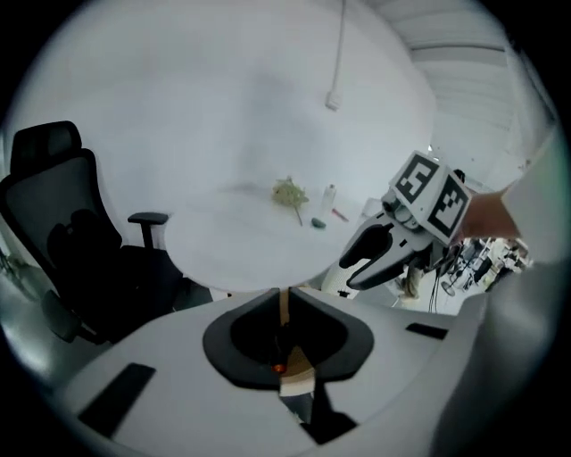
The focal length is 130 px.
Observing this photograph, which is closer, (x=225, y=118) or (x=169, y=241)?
(x=169, y=241)

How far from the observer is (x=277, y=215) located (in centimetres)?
47.7

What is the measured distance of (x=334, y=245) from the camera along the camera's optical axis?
0.369 meters

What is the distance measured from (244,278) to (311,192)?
72.8 centimetres

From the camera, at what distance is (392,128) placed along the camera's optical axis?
32.32 inches

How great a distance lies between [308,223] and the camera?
0.464 m

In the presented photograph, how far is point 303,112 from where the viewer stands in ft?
1.910

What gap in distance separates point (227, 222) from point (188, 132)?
1.603 ft

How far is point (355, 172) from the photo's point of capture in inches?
35.34

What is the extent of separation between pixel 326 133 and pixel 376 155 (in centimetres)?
53.6

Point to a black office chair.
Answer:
(63, 222)

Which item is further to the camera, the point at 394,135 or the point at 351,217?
the point at 394,135

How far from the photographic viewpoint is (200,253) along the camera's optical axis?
25.5 cm

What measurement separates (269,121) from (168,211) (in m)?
0.690

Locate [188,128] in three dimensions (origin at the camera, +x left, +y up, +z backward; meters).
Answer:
(0.428, 0.439, -0.435)

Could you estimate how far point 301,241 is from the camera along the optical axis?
36.3 cm

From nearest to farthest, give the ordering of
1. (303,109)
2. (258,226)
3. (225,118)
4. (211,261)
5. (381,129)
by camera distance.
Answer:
(211,261) → (258,226) → (225,118) → (303,109) → (381,129)

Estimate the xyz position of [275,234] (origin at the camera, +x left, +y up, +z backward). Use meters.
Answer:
(0.029, -0.019, -0.370)
